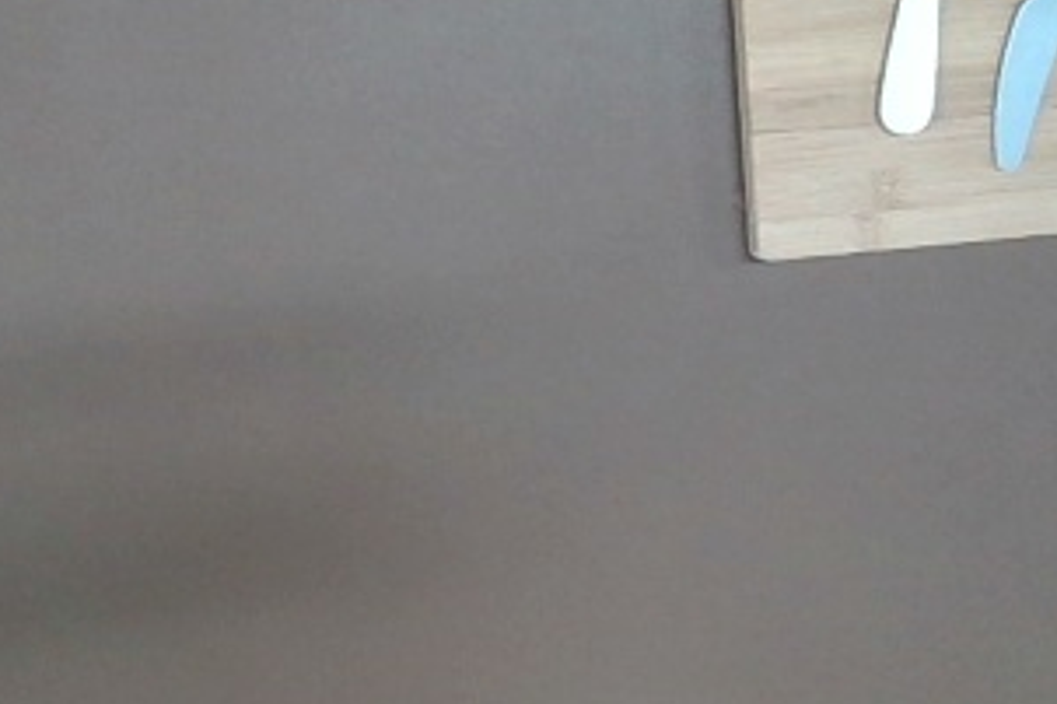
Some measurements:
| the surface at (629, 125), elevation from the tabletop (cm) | 0 |
